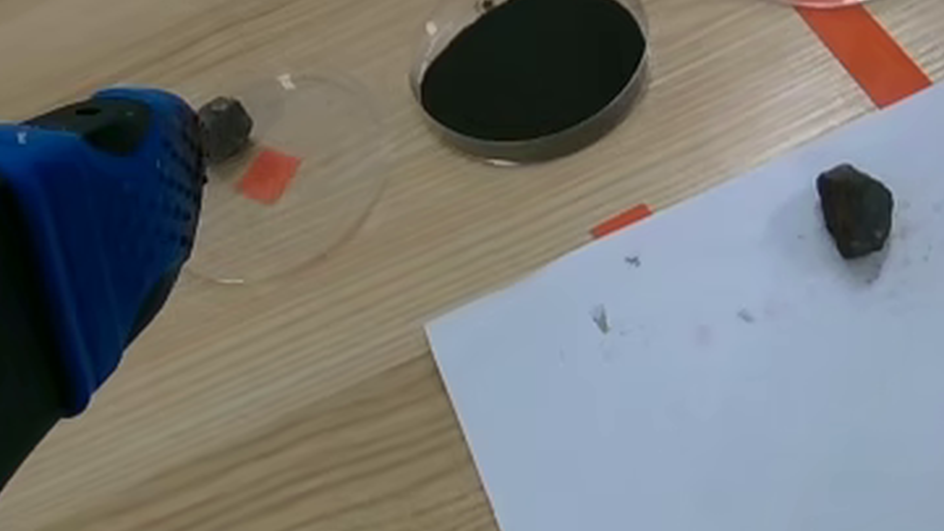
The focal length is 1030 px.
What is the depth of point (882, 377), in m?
0.282
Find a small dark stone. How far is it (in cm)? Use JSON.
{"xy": [856, 205], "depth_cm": 29.6}
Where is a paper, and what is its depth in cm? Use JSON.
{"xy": [817, 500], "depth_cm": 26.7}
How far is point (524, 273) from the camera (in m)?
0.328
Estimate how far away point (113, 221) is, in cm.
9.9
